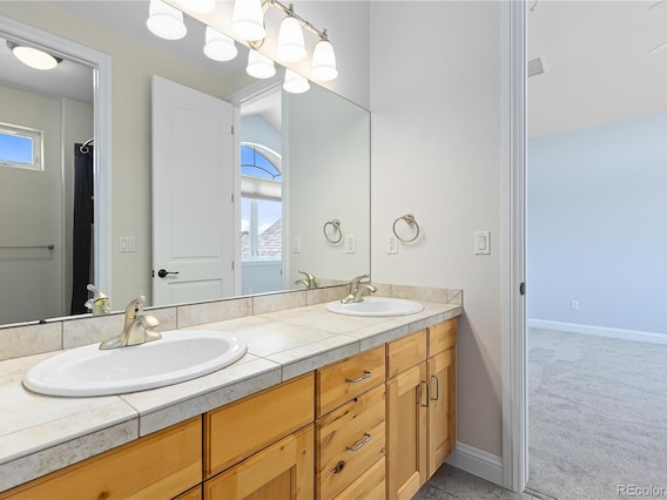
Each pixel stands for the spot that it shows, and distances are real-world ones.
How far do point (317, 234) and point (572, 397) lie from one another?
2218 mm

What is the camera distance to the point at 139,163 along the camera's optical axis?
49.9 inches

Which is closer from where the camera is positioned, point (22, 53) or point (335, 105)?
point (22, 53)

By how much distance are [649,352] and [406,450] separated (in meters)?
3.72

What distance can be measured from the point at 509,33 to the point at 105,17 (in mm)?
1673

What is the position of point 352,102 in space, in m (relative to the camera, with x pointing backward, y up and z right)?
(-2.17, 0.87, 0.11)

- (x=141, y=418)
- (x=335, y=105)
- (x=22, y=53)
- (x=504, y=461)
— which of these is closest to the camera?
(x=141, y=418)

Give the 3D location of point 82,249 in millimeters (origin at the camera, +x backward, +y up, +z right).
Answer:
(-1118, 2, -789)

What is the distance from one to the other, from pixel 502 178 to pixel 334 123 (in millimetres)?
957

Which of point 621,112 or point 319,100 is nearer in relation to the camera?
point 319,100

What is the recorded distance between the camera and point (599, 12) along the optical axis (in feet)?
8.17

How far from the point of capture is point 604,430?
7.38 feet

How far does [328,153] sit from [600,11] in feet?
6.76

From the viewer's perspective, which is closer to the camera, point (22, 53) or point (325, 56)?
point (22, 53)

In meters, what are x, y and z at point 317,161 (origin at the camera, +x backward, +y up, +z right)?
(-2.10, 0.51, -0.09)

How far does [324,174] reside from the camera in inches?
83.8

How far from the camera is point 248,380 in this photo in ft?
2.82

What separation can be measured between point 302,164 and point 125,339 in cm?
128

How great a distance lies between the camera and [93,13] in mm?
1145

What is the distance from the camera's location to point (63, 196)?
1.08 meters

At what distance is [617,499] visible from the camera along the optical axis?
1659 mm

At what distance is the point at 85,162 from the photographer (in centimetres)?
112

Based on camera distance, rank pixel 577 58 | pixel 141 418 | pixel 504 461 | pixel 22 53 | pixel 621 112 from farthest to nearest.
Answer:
pixel 621 112 > pixel 577 58 > pixel 504 461 > pixel 22 53 > pixel 141 418
